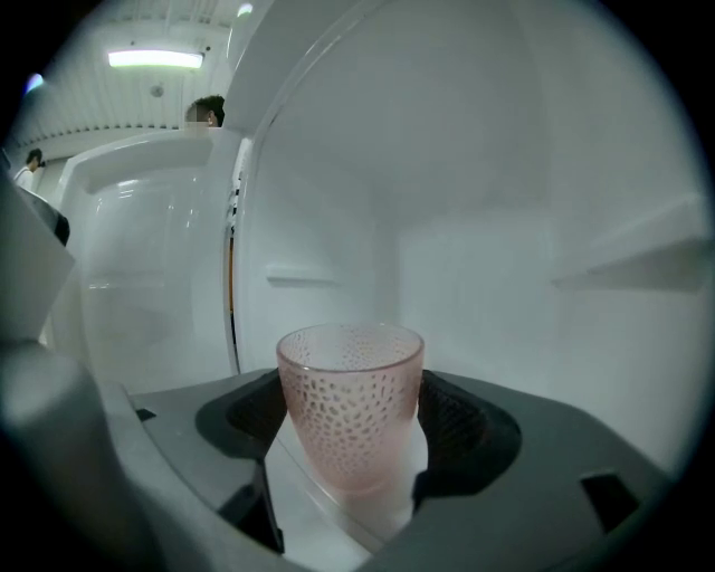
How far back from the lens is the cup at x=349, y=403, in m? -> approx. 0.057 m
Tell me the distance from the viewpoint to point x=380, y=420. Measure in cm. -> approx. 6.0 cm
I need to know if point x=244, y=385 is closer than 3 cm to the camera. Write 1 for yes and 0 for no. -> 0
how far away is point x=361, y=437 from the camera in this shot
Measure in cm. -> approx. 6.0 cm
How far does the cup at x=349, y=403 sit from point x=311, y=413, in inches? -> approx. 0.7 in
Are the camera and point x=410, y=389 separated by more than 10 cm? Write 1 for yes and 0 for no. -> 0
